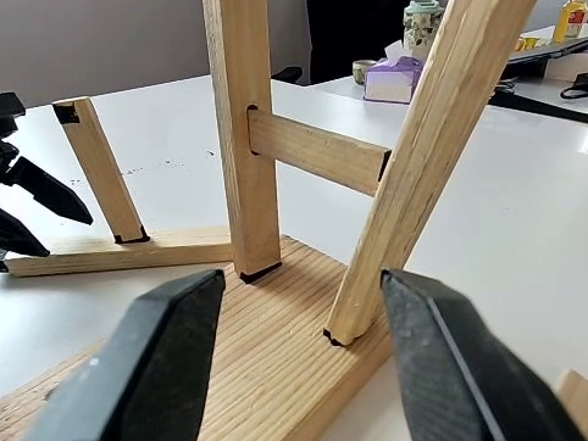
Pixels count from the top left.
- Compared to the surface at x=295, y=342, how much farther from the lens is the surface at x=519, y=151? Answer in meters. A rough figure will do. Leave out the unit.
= 0.28
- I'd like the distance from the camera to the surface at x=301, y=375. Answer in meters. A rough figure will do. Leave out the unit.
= 0.20
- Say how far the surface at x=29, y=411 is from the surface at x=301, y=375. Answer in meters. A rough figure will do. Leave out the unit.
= 0.15
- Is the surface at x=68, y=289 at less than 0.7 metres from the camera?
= yes
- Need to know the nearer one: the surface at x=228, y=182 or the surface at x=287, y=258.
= surface at x=228, y=182
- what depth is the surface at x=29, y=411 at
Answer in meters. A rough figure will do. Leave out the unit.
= 0.20
